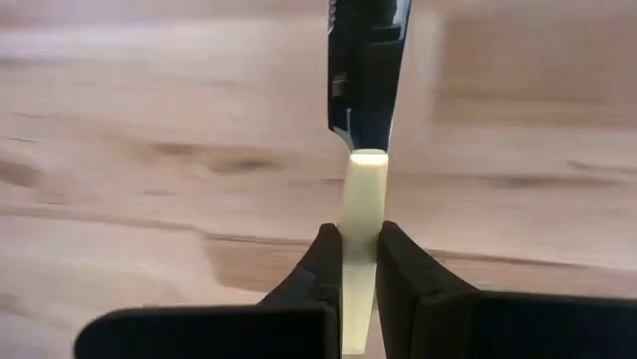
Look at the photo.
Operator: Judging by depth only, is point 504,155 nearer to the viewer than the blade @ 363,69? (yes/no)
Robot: no
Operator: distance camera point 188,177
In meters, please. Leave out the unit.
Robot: 0.140
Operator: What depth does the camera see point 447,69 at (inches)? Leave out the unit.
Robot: 3.7
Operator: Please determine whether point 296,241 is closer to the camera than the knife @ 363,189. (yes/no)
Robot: no
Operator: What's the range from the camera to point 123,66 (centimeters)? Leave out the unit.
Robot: 11.7
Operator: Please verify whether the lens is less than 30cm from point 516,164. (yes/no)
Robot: yes
